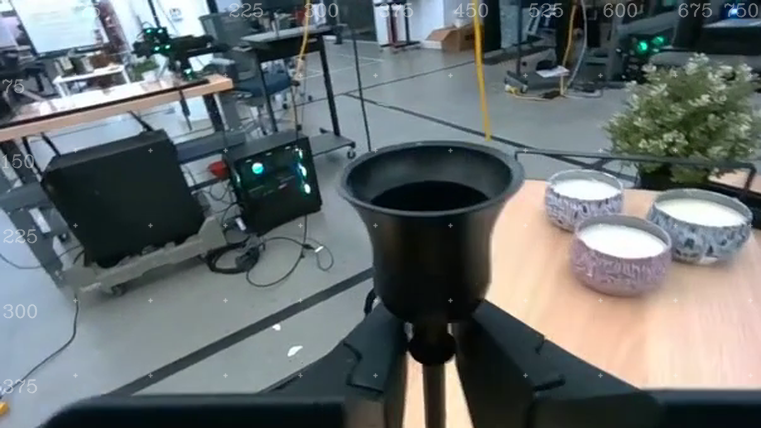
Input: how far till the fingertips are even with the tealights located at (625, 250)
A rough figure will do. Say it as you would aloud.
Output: Fifteen centimetres
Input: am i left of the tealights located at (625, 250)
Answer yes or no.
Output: Yes
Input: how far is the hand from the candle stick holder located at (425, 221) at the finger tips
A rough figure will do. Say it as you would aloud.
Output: Four centimetres
